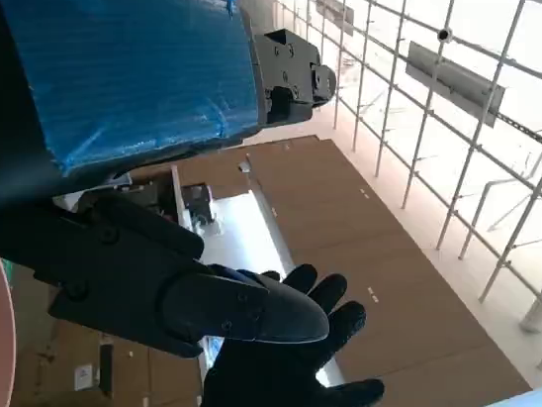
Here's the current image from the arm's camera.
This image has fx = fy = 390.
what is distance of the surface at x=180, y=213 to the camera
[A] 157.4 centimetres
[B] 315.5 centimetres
B
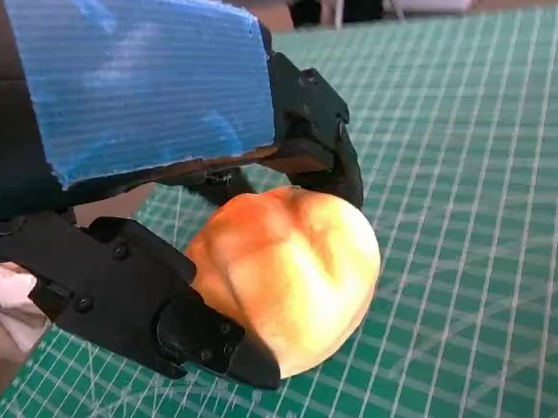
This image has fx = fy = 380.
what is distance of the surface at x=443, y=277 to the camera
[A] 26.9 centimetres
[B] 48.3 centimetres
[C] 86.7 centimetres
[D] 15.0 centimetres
D
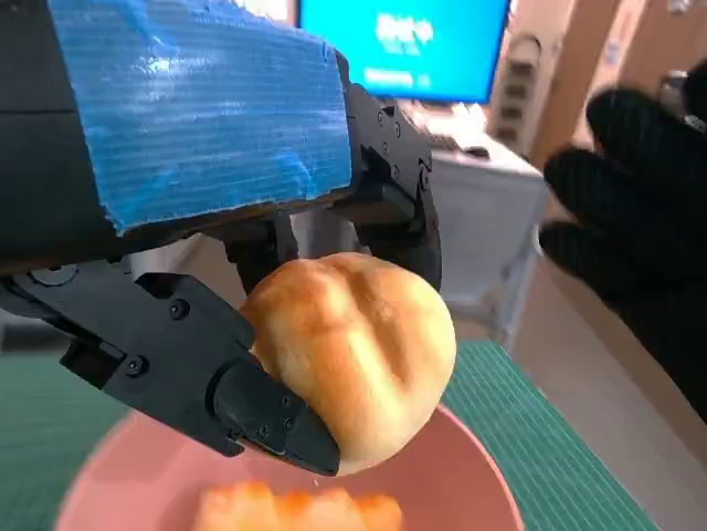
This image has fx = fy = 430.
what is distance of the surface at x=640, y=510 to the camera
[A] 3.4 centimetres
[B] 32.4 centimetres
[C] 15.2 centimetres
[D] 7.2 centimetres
B
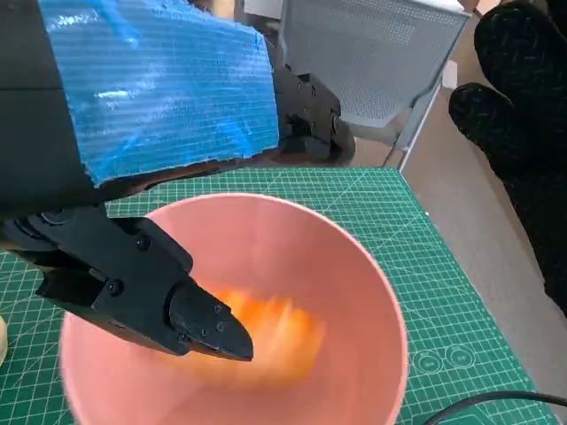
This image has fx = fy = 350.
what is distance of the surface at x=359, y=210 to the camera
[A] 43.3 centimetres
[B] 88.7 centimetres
A
